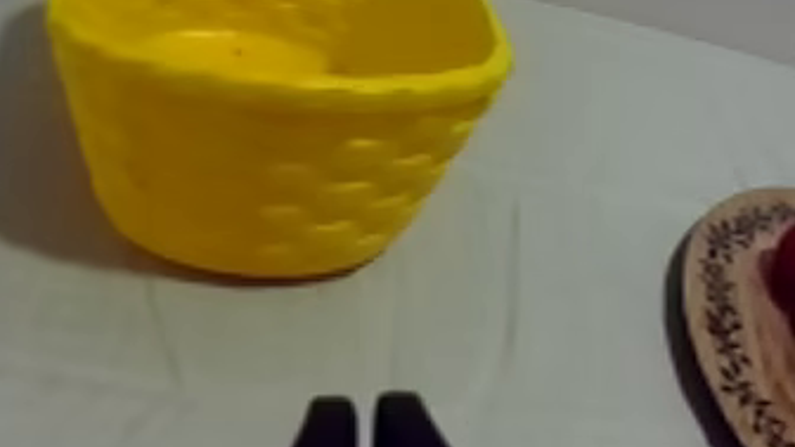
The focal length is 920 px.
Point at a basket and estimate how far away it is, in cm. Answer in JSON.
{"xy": [280, 43], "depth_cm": 54.4}
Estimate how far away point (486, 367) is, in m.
0.397
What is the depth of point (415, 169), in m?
0.369
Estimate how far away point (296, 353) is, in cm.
37.9
